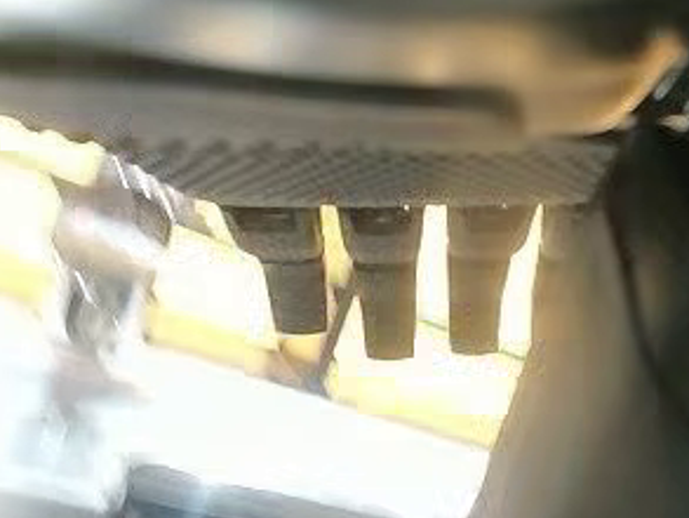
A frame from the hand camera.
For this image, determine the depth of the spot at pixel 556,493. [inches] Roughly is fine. Looks like 2 inches.
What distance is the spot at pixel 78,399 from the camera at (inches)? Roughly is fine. Looks like 11 inches.
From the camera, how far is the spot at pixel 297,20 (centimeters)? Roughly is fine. Close to 5 centimeters.
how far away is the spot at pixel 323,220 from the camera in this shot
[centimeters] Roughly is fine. Close to 13 centimeters.
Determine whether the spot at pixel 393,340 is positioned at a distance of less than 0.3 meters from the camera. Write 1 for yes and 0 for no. 1
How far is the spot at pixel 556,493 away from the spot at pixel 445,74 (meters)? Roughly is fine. Approximately 0.03 meters.
